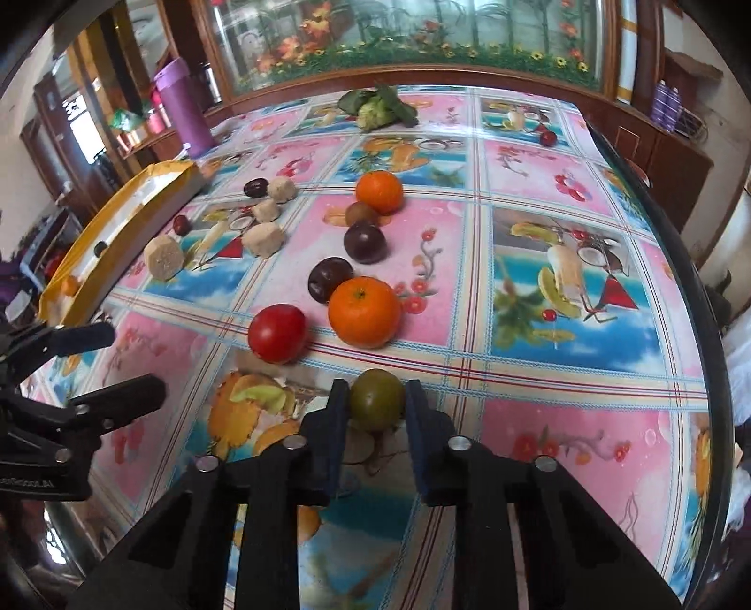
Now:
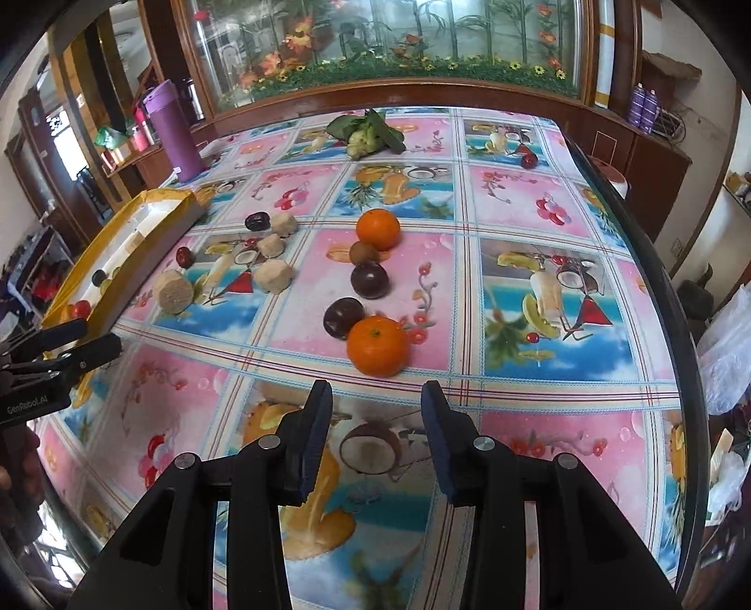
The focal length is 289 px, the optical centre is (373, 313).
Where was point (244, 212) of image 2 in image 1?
[245, 181]
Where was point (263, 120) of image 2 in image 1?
[280, 102]
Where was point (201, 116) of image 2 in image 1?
[218, 99]
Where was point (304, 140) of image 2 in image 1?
[316, 116]
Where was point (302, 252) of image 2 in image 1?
[298, 216]
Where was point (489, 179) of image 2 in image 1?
[504, 152]
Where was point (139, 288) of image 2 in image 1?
[135, 257]
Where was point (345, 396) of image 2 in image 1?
[324, 369]
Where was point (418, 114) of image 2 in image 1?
[433, 92]
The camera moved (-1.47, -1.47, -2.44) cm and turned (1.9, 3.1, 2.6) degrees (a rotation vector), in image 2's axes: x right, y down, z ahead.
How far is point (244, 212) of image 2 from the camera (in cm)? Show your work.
Same point in image 1: (245, 181)
Lens distortion: too large to triangulate
Depth ≈ 30.8 cm
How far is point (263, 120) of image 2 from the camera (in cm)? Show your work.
Same point in image 1: (280, 102)
Lens distortion: too large to triangulate
Depth ≈ 108.7 cm
